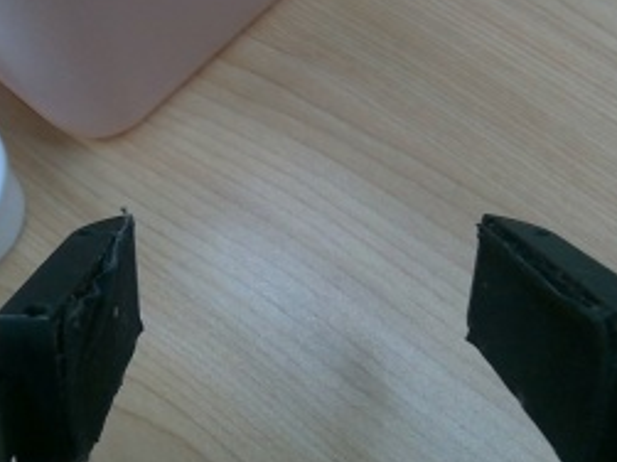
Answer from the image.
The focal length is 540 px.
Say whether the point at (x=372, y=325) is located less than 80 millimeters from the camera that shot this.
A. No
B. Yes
A. No
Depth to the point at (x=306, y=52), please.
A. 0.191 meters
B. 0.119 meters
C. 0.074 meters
A. 0.191 meters
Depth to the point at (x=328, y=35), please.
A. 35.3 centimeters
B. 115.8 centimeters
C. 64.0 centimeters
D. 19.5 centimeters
D. 19.5 centimeters
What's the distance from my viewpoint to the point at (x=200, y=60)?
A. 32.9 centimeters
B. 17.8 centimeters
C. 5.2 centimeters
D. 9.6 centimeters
B. 17.8 centimeters
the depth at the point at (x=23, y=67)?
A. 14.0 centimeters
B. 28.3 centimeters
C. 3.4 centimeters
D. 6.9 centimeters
A. 14.0 centimeters
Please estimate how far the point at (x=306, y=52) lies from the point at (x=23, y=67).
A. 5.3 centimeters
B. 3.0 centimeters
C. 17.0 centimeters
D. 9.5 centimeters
D. 9.5 centimeters
